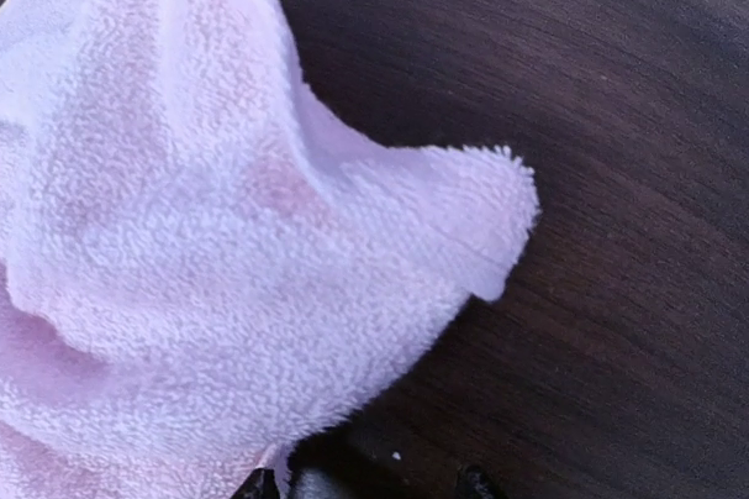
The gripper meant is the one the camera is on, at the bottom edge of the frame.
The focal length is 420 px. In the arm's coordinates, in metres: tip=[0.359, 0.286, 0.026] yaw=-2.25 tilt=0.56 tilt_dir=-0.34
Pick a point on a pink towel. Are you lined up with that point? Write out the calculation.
Pink towel: pixel (201, 269)
Where the gripper would land: (375, 472)
Gap right in the picture ≈ -0.029 m
Gap up in the picture ≈ 0.054 m
Picture right, in the arm's axes = (cos(yaw), sin(yaw)) = (cos(-2.25), sin(-2.25)) = (-0.628, -0.778)
Picture up, in the arm's axes = (-sin(yaw), cos(yaw)) = (0.778, -0.628)
Move = gap right · picture right + gap up · picture up = -0.029 · (-0.628, -0.778) + 0.054 · (0.778, -0.628) = (0.060, -0.011) m
New position = tip + move = (0.359, 0.286) + (0.060, -0.011) = (0.419, 0.275) m
Distance to move = √(0.060² + (-0.011)²) = 0.061 m
Lined up (within 0.02 m)? 0.061 ≥ 0.02, so no
